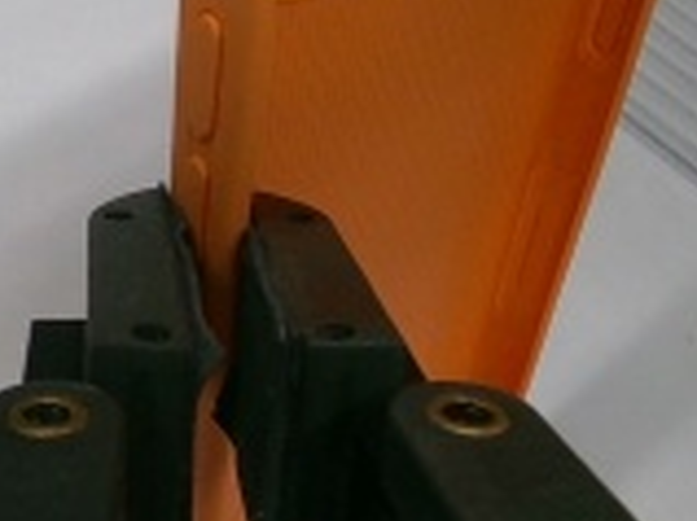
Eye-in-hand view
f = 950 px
Query: Now find how far the spot at (x=313, y=313) is from the spot at (x=28, y=10). (Unit: inches)
Result: 7.7 in
Query: Could you estimate how much farther the spot at (x=554, y=76) is from the camera than the spot at (x=252, y=37) (inches)?
Result: 2.0 in
Query: Which lies at a shorter distance from the camera: the spot at (x=633, y=457) or the spot at (x=313, y=313)?
Result: The spot at (x=313, y=313)
Query: How far is the spot at (x=580, y=98) from the spot at (x=309, y=286) (inches)?
Result: 2.5 in
Query: What's the depth of the spot at (x=309, y=286) in this frame (inches)?
Result: 3.3 in
Query: Determine whether the spot at (x=28, y=10) is positioned at a distance of less than 4 in from the camera. (yes/no)
Result: No
